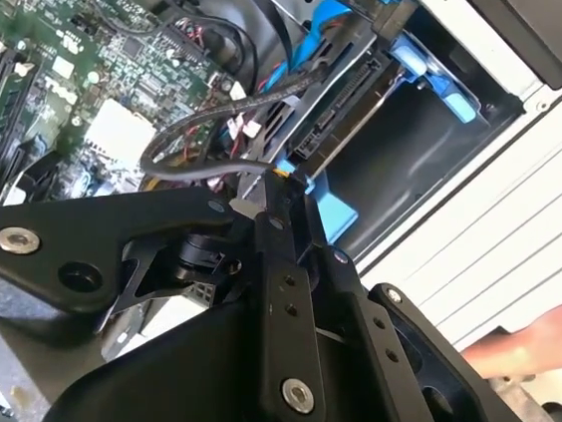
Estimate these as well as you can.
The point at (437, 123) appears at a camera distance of 22.7 centimetres.
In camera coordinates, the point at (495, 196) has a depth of 36.1 centimetres.
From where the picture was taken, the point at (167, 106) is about 31.5 centimetres away.
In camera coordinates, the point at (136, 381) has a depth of 6.2 centimetres.
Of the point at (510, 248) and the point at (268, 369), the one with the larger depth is the point at (510, 248).
